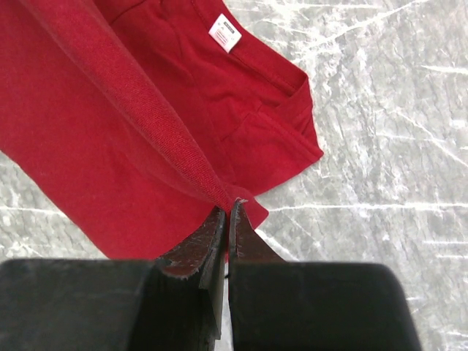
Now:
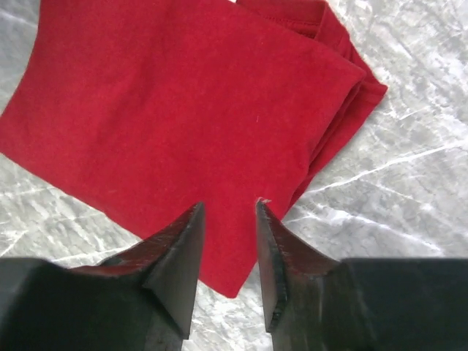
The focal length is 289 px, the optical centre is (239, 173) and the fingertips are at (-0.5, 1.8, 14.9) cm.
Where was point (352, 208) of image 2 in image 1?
[269, 231]
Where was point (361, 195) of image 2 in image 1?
[278, 223]
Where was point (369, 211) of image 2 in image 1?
[279, 237]
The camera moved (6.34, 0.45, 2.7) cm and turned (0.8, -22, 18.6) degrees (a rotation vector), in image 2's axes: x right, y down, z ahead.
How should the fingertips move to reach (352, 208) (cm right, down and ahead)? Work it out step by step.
Same point in image 1: (269, 231)
Lens distortion: small
Corrected for the turn = (269, 231) rotated by (-0.8, 22, -18.6) degrees = (412, 209)
Shift in x = 412 − 352 = 60 px
Pixels from centre = 412 − 239 = 173 px
Depth = (focal length × move right − pixels from centre × move ahead) ÷ shift = (289 × 6.34 − 173 × 2.7) ÷ 60 = (1832.26 − 467.1) ÷ 60 = 1365.16 ÷ 60 = 22.8 cm
Right of the camera = (x − centre x) × depth ÷ focal length = (352 − 239) × 22.8 ÷ 289 = 8.9 cm
Down from the camera = (y − centre y) × depth ÷ focal length = (208 − 173) × 22.8 ÷ 289 = 2.8 cm
Offset = (right, down, depth) − fingertips = (8.9, 2.8, 22.8) − (-0.5, 1.8, 14.9) = (9.4, 1.0, 7.9) cm
Between the fingers? no
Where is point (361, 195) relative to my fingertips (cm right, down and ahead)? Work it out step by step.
Same point in image 1: (278, 223)
Lens distortion: small
Corrected for the turn = (278, 223) rotated by (-0.8, 22, -18.6) degrees = (420, 198)
Shift in x = 420 − 361 = 59 px
Pixels from centre = 420 − 239 = 181 px
Depth = (focal length × move right − pixels from centre × move ahead) ÷ shift = (289 × 6.34 − 181 × 2.7) ÷ 59 = (1832.26 − 488.7) ÷ 59 = 1343.56 ÷ 59 = 22.8 cm
Right of the camera = (x − centre x) × depth ÷ focal length = (361 − 239) × 22.8 ÷ 289 = 9.6 cm
Down from the camera = (y − centre y) × depth ÷ focal length = (195 − 173) × 22.8 ÷ 289 = 1.7 cm
Offset = (right, down, depth) − fingertips = (9.6, 1.7, 22.8) − (-0.5, 1.8, 14.9) = (10.1, -0.1, 7.9) cm
Between the fingers? no
